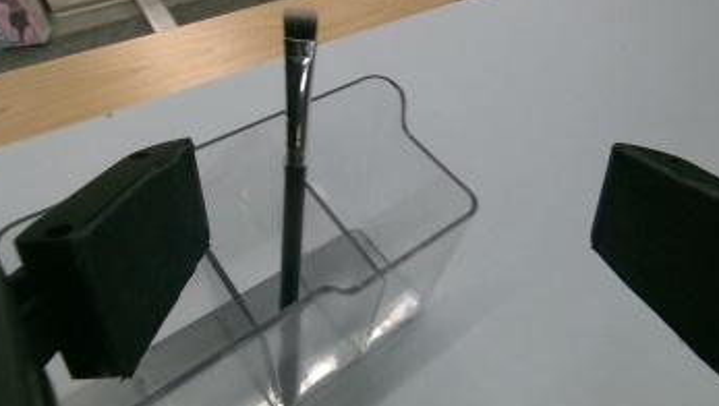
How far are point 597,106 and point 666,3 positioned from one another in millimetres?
204

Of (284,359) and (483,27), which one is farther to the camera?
(483,27)

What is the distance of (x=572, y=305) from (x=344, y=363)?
4.85 inches

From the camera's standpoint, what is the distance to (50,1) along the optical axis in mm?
1375

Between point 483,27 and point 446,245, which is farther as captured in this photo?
point 483,27

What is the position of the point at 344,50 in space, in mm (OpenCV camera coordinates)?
(-11, -116, 342)

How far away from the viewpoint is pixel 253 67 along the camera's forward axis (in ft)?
1.050

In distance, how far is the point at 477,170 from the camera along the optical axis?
27.9cm

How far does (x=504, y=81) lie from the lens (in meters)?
0.336

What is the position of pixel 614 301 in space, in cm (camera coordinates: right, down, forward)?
(13.5, 5.2, 23.1)

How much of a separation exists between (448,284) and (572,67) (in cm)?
23.3

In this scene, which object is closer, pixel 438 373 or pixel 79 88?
pixel 438 373

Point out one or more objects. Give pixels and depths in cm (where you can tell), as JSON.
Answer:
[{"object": "white worktop", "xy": [599, 112], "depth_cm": 32.4}, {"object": "slim black makeup brush", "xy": [293, 195], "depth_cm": 15.3}, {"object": "clear plastic divided organiser", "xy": [432, 179]}]

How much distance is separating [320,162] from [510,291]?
123 mm

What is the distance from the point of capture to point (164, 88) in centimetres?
32.9

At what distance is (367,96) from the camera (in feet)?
0.547

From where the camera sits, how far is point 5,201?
0.238m

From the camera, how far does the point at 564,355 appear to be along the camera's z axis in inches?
8.34
